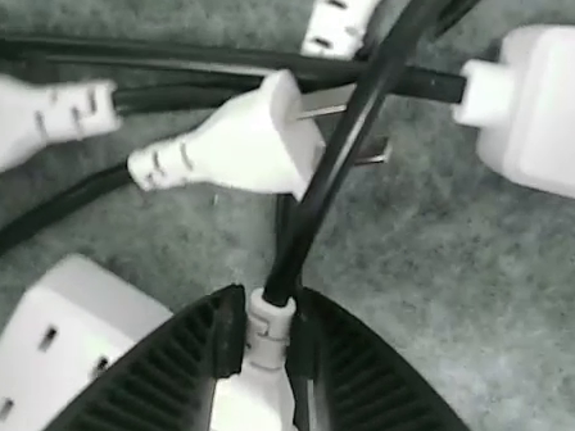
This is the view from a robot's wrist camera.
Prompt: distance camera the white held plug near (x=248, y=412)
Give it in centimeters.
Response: ~11.6 cm

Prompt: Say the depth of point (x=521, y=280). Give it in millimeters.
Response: ~130 mm

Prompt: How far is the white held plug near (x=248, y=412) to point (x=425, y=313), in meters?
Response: ~0.047 m

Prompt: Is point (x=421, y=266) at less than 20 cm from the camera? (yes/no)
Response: yes

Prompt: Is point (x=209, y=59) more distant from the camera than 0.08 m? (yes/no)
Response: yes

